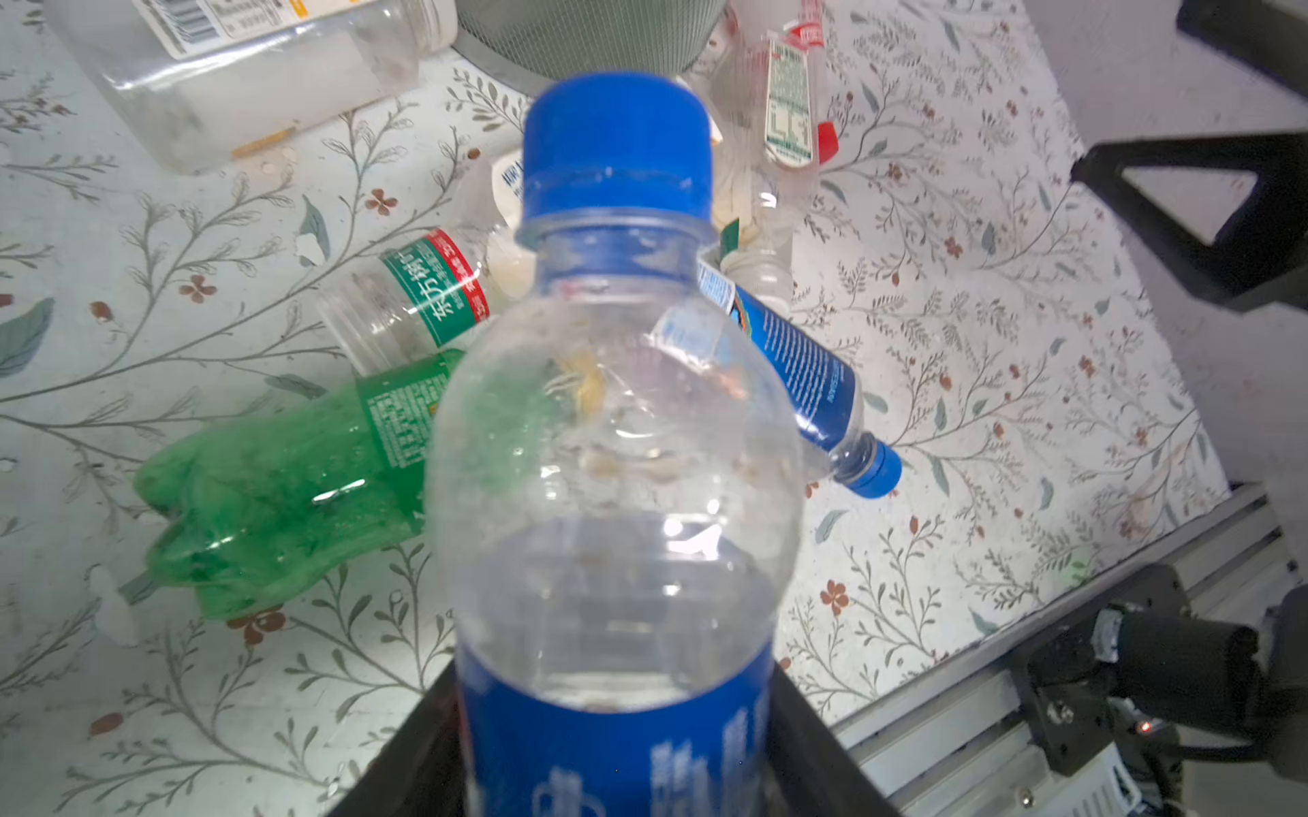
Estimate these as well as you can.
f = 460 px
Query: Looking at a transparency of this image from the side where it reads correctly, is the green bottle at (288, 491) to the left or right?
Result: Left.
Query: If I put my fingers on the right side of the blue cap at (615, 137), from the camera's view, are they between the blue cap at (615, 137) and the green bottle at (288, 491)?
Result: No.
